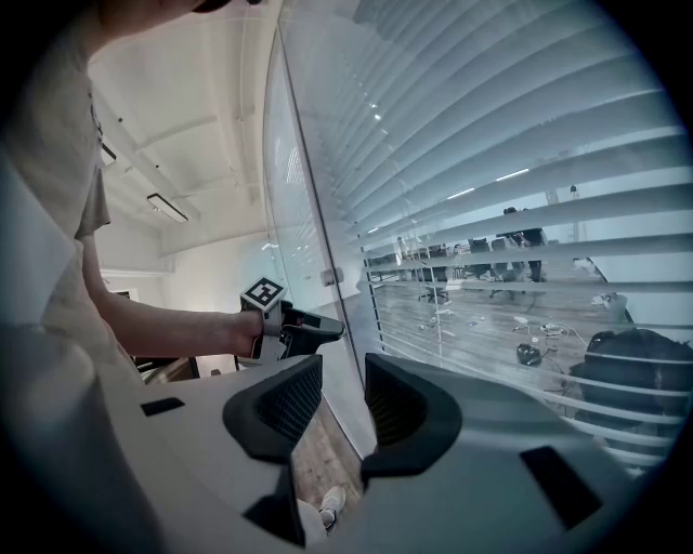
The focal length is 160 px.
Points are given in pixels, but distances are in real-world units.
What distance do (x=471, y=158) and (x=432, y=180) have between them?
4.1 cm

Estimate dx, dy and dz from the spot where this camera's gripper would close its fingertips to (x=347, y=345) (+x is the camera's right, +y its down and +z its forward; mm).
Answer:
(12, 102, 234)

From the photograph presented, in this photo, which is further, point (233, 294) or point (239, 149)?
point (233, 294)

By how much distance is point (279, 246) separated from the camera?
1328 mm

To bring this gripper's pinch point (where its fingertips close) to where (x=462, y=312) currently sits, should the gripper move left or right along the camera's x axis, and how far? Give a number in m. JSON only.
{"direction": "right", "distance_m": 0.115}

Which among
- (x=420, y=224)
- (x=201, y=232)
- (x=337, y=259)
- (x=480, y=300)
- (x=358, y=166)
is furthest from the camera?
(x=201, y=232)

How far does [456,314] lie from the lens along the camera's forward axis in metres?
0.14

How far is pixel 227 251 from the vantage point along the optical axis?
12.327 ft

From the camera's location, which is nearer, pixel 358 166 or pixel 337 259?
pixel 358 166

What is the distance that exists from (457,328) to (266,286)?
295 millimetres

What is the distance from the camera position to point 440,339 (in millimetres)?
158

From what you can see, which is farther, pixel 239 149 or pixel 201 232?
pixel 201 232

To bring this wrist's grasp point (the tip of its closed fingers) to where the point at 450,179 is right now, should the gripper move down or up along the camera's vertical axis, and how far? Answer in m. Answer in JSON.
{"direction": "up", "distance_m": 0.133}

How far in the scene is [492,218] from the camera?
9.2cm

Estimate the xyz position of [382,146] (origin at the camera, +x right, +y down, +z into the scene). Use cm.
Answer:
(4.5, -15.4, 16.4)

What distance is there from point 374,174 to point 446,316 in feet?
0.62

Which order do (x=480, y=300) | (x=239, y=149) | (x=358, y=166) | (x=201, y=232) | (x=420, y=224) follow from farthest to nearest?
(x=201, y=232)
(x=239, y=149)
(x=358, y=166)
(x=420, y=224)
(x=480, y=300)

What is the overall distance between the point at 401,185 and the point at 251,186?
434.7cm

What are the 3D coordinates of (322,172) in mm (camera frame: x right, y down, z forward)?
(-45, -204, 293)

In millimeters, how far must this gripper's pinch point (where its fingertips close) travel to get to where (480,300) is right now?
124

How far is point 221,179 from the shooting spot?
2.68 m

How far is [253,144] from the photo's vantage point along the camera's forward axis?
87.48 inches

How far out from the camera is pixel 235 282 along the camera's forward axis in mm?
3758

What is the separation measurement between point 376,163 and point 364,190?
0.141ft

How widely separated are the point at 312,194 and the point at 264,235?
4.50 metres

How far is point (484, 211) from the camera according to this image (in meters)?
0.10

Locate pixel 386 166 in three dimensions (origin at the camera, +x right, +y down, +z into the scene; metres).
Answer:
(0.049, -0.129, 0.171)
